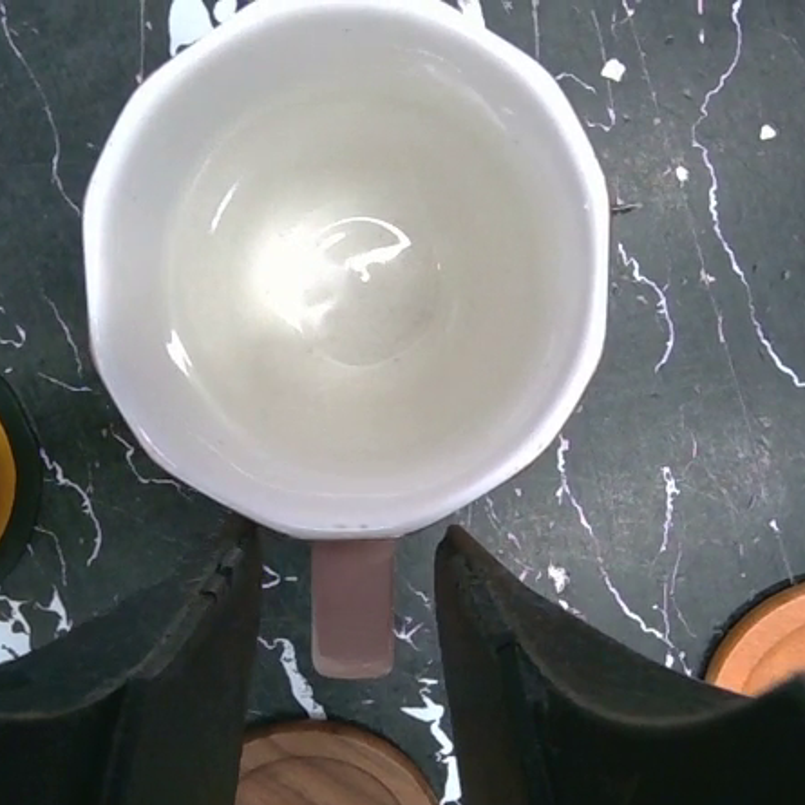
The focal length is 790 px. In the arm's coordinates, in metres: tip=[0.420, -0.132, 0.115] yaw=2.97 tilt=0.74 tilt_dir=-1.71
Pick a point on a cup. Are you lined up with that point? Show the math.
Cup: pixel (346, 208)
Going straight down, the gripper lands at: (344, 534)
Offset right in the picture ≈ 0.001 m
Offset up in the picture ≈ 0.060 m
Picture right, in the arm's axes = (cos(yaw), sin(yaw)) = (cos(2.97), sin(2.97)) = (-0.985, 0.171)
Picture up, in the arm's axes = (-sin(yaw), cos(yaw)) = (-0.171, -0.985)
Move = offset right · picture right + offset up · picture up = 0.001 · (-0.985, 0.171) + 0.060 · (-0.171, -0.985) = (-0.011, -0.059) m
New position = tip + move = (0.420, -0.132) + (-0.011, -0.059) = (0.409, -0.191) m
Distance to move = √((-0.011)² + (-0.059)²) = 0.060 m
Lined up (within 0.02 m)? 0.060 ≥ 0.02, so no
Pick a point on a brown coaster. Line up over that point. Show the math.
Brown coaster: pixel (335, 796)
Going straight down, the gripper lands at: (344, 534)
Offset right in the picture ≈ -0.006 m
Offset up in the picture ≈ -0.113 m
Picture right, in the arm's axes = (cos(yaw), sin(yaw)) = (cos(2.97), sin(2.97)) = (-0.985, 0.171)
Picture up, in the arm's axes = (-sin(yaw), cos(yaw)) = (-0.171, -0.985)
Move = offset right · picture right + offset up · picture up = -0.006 · (-0.985, 0.171) + (-0.113) · (-0.171, -0.985) = (0.025, 0.110) m
New position = tip + move = (0.420, -0.132) + (0.025, 0.110) = (0.445, -0.022) m
Distance to move = √(0.025² + 0.110²) = 0.113 m
Lined up before moving (within 0.02 m)? 0.113 ≥ 0.02, so no
